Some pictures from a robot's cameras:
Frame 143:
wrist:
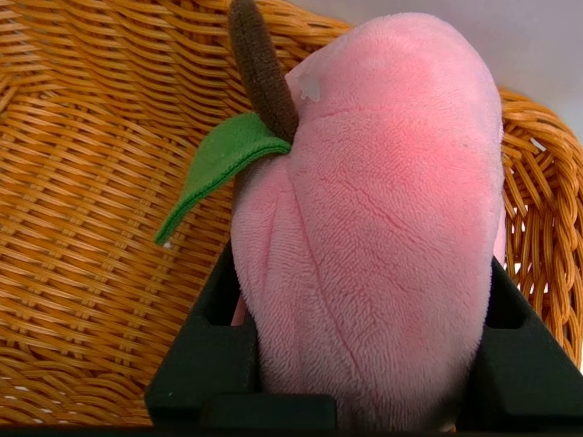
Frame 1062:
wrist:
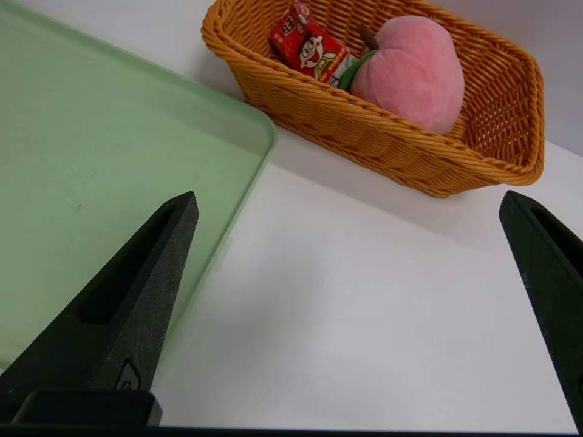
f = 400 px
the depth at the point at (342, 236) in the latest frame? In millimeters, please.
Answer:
332 mm
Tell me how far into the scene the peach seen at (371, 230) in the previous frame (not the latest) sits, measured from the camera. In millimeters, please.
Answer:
73 mm
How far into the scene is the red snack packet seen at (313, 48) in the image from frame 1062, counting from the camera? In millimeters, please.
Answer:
363 mm
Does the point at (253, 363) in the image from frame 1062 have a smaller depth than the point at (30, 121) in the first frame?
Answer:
No
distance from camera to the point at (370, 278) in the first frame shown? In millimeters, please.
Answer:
73 mm
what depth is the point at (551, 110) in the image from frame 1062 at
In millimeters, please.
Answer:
439 mm
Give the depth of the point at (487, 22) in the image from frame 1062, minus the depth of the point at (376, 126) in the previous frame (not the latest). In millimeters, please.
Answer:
313 mm
